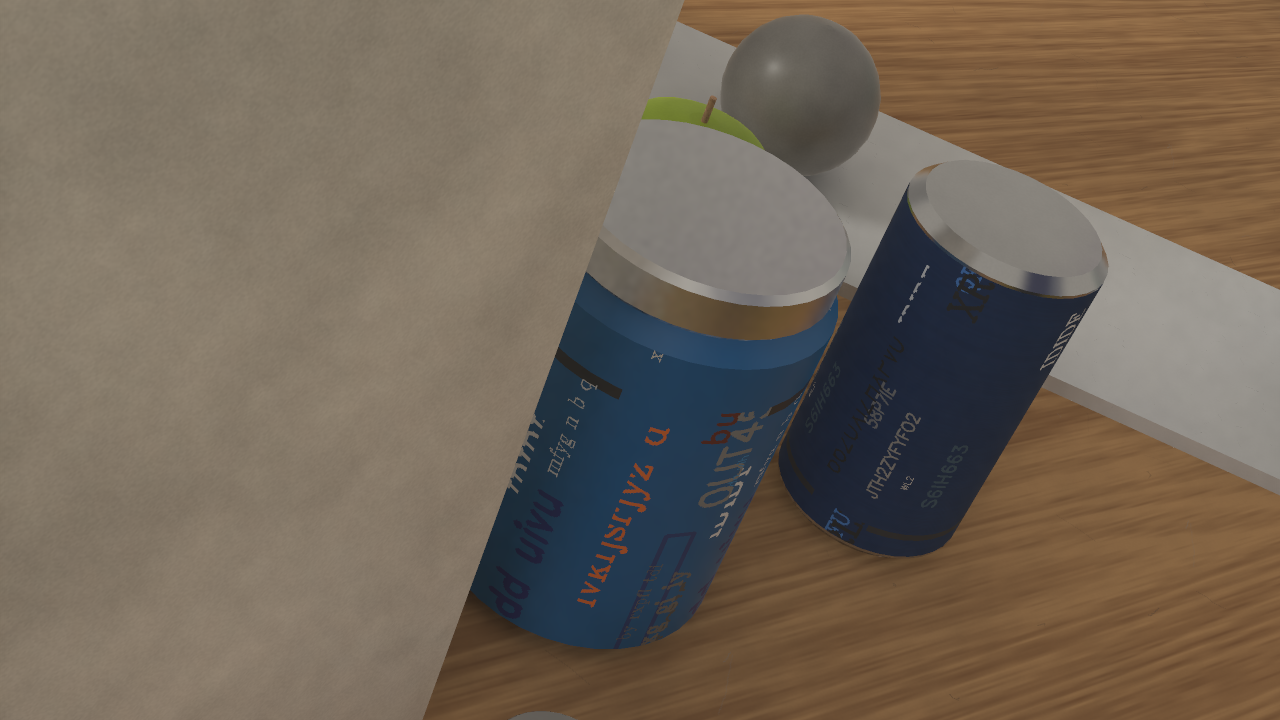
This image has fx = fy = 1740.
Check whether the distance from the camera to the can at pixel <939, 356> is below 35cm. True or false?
False.
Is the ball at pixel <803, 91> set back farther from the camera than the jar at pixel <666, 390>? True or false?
True.
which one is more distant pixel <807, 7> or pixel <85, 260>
Pixel <807, 7>.
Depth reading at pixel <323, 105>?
27.1cm.
